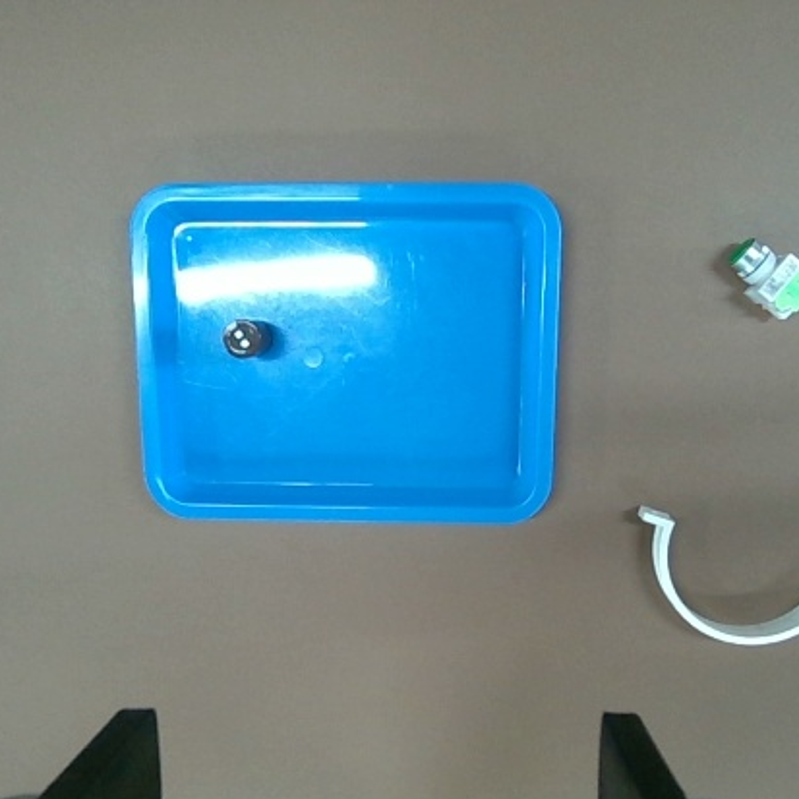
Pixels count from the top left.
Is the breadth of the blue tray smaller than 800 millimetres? Yes.
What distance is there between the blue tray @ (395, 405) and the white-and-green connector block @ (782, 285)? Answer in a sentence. I get 314 millimetres.
